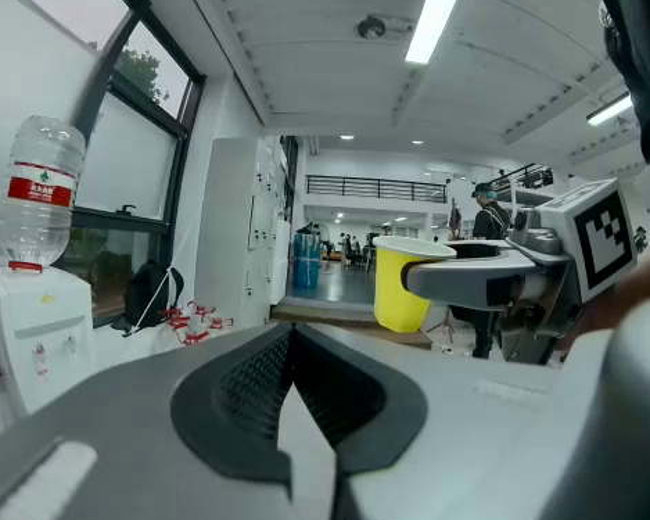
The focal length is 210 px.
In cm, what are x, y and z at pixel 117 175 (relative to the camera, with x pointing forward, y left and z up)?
(81.7, 124.5, 47.2)

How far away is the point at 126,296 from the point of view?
97.7 centimetres

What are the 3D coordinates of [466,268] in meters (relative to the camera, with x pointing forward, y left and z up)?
(0.137, -0.098, -0.008)

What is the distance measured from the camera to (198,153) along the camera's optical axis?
1.344 meters

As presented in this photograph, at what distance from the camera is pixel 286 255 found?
262.8cm

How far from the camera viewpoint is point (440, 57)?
138.3 centimetres

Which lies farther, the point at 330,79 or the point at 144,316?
the point at 330,79

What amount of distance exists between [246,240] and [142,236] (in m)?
0.851

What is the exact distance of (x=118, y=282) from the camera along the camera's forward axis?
1.062 m

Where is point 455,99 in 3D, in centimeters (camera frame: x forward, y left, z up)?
(198.3, -171.8, 189.3)

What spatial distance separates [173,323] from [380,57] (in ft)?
9.035

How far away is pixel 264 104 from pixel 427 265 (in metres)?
2.875

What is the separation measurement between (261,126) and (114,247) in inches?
91.67

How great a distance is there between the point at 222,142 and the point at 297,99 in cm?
143.2

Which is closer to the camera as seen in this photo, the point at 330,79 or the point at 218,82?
the point at 218,82

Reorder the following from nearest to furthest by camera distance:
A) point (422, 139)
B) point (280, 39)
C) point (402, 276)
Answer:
point (402, 276), point (280, 39), point (422, 139)

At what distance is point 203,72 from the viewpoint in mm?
1245

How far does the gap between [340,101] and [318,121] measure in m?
0.408

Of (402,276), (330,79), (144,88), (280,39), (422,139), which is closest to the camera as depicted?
(402,276)

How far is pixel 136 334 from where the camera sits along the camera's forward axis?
0.938 meters

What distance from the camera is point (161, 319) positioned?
107.4 cm

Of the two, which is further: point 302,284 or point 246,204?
point 302,284

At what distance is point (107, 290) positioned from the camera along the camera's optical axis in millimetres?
970
